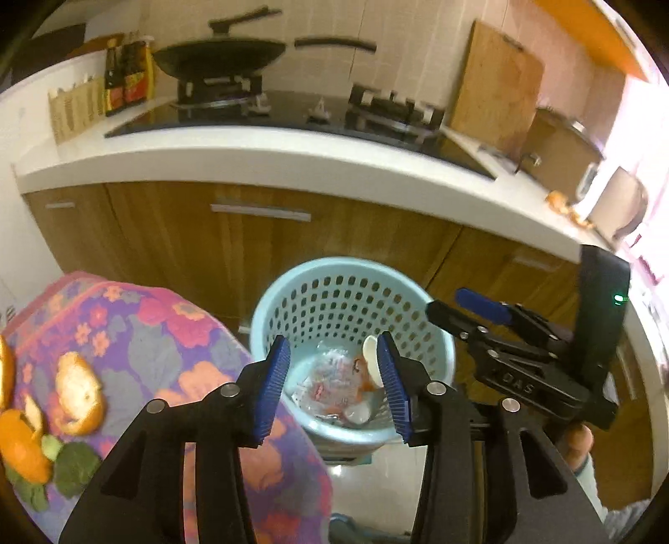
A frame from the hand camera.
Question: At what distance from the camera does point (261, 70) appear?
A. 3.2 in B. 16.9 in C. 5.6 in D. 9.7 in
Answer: B

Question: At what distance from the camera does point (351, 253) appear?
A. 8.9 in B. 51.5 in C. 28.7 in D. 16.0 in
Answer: D

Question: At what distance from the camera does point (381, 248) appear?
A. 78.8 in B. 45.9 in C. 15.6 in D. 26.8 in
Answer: C

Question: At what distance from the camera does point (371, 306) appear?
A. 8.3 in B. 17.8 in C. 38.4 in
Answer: B

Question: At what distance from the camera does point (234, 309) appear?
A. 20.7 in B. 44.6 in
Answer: A

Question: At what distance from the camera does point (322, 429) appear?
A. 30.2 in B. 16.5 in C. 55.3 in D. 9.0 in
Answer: D

